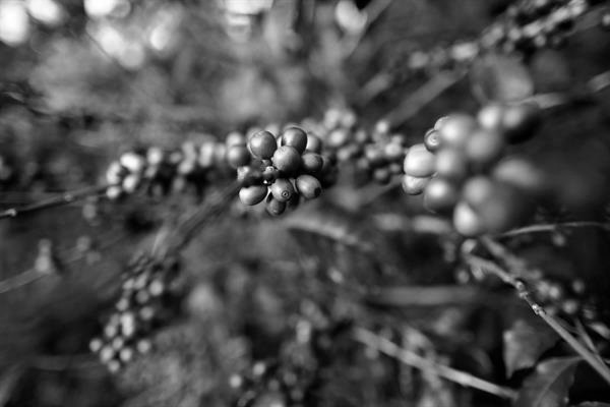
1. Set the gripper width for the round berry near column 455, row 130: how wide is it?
roughly 1.2 centimetres
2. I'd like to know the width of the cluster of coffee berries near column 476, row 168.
roughly 4.1 centimetres
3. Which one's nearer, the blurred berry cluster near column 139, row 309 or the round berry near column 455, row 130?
the round berry
